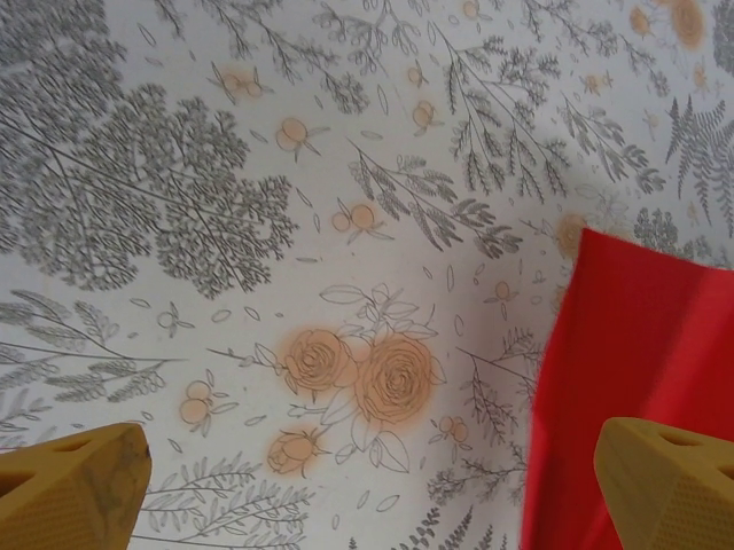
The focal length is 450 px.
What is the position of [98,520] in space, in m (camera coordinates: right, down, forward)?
(-0.046, 0.043, 0.079)

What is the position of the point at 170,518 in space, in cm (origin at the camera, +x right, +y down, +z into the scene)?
(-7.3, 9.2, 16.9)

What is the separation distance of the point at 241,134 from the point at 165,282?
6.6 centimetres

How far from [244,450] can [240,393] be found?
0.077 feet

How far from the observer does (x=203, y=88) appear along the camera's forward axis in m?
0.177

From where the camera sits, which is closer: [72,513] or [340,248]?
[72,513]

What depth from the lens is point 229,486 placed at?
0.179 m

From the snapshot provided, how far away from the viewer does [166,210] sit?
171mm

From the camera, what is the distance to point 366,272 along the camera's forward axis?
0.681ft

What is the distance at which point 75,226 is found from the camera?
15.7 centimetres

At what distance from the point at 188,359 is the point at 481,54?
0.209 metres

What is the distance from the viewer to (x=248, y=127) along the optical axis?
184 mm

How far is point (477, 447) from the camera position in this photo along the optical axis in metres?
0.234

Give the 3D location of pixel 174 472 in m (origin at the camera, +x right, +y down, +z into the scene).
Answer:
(-0.071, 0.075, 0.170)

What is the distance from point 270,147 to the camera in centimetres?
18.8

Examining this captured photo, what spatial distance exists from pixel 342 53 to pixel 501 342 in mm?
165

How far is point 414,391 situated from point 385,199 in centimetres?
9.3

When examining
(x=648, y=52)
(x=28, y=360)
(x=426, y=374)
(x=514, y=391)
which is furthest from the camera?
(x=648, y=52)

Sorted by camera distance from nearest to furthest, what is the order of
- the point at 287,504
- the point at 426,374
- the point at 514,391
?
1. the point at 287,504
2. the point at 426,374
3. the point at 514,391

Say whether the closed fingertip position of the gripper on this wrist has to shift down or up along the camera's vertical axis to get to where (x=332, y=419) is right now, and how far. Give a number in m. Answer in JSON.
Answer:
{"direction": "down", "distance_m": 0.029}

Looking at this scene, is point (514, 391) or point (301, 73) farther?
point (514, 391)

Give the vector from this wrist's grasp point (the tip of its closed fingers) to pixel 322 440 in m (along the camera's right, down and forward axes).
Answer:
(-0.019, 0.037, 0.103)

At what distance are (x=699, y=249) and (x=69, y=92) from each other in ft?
1.284

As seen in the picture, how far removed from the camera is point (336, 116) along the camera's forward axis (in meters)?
0.202

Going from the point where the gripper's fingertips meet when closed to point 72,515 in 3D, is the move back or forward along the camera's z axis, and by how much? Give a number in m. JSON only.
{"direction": "back", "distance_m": 0.021}

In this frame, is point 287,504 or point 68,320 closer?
point 68,320

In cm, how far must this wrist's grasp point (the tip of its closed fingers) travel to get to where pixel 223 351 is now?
10.3
